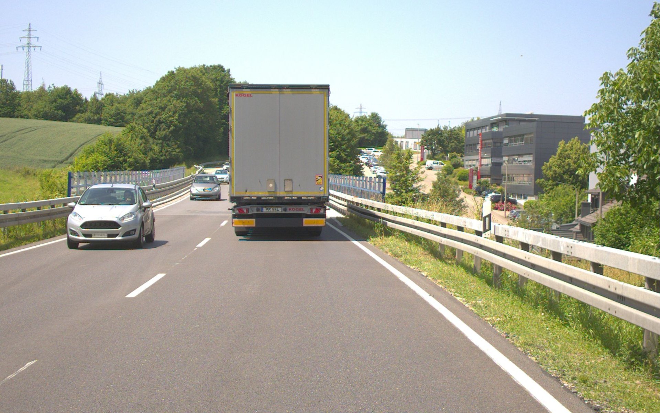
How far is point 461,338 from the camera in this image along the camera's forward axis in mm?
11683

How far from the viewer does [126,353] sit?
10.5 meters

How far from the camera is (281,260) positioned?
23.0m

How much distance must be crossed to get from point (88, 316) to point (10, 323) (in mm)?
980

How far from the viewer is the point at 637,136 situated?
23.3 metres

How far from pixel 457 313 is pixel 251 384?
5340 mm

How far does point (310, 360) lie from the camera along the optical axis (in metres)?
10.2

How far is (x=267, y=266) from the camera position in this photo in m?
21.3

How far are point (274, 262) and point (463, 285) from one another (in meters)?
5.26

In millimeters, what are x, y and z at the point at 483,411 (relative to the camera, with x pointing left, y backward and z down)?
(-1056, -7976, 1404)

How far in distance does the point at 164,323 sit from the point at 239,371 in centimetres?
335

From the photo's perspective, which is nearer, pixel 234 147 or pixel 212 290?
pixel 212 290

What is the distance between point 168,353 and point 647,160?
14.9 metres

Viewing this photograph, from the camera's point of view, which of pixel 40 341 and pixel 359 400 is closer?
pixel 359 400

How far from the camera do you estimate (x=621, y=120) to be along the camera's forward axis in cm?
2286

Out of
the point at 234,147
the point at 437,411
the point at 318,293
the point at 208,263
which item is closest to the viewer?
the point at 437,411

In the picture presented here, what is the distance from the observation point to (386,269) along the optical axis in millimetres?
20606

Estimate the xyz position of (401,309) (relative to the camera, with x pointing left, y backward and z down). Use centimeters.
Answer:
(-90, -1432, 129)

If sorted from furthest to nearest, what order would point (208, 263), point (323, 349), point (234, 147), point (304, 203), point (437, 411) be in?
point (304, 203)
point (234, 147)
point (208, 263)
point (323, 349)
point (437, 411)

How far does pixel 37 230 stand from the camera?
31134 millimetres

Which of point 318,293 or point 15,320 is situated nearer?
point 15,320

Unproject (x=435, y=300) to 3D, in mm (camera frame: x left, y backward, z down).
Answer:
(-1411, -15400, 1274)

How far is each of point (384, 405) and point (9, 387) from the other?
9.30ft
